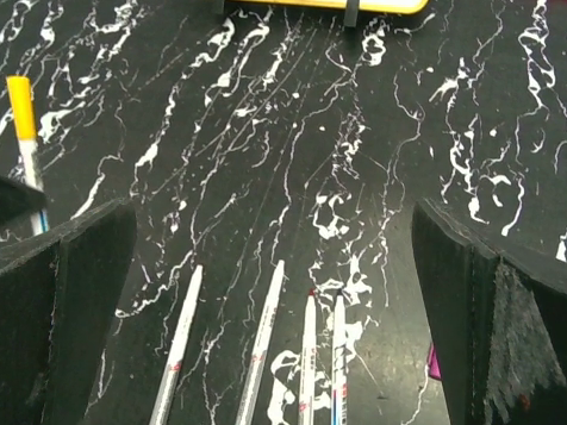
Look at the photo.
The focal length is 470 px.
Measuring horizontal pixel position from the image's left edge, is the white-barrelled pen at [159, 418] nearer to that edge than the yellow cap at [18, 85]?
no
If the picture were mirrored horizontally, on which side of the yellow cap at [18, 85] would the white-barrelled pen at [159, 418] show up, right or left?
left
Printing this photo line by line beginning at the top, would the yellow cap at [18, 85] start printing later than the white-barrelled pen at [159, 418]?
no
